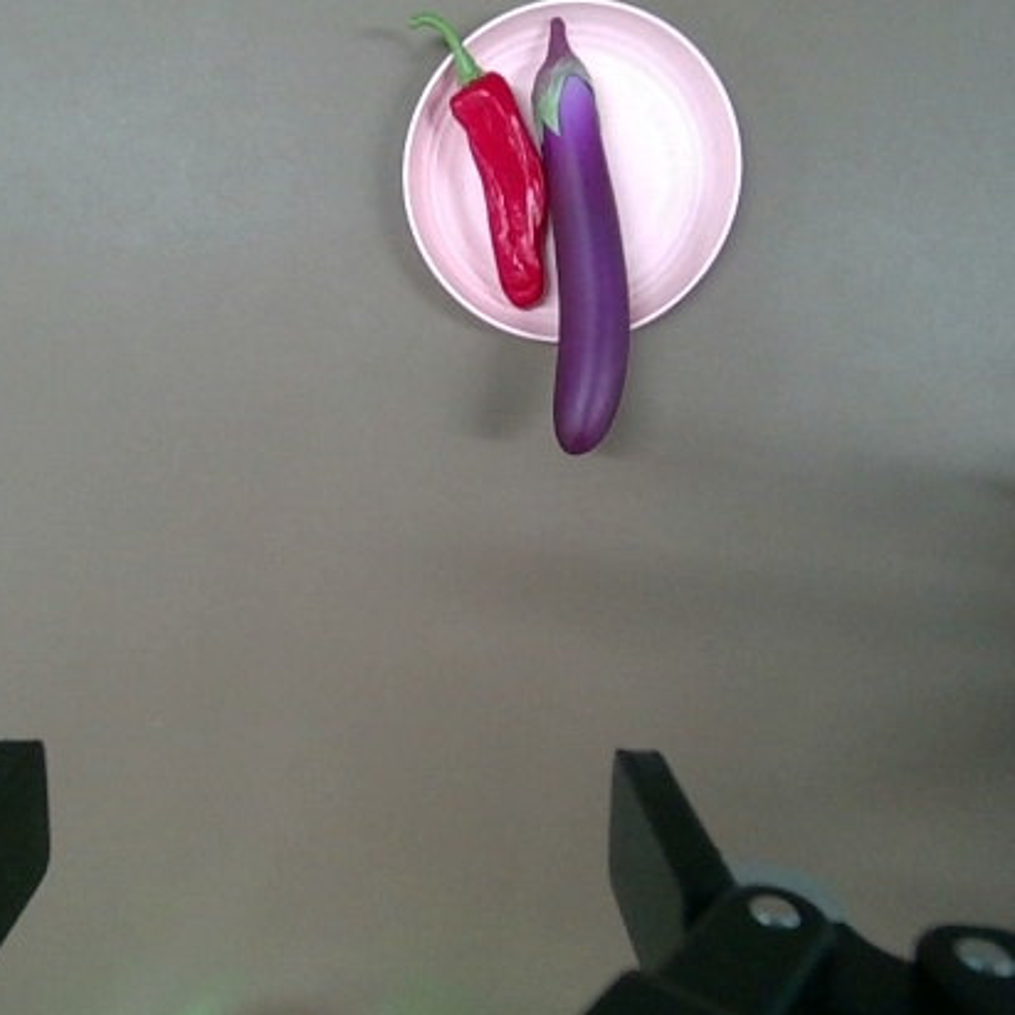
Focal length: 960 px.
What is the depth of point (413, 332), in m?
0.608
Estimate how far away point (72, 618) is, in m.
0.652
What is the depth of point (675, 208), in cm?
57.7
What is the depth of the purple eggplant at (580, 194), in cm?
55.0
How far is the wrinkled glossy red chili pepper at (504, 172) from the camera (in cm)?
54.7
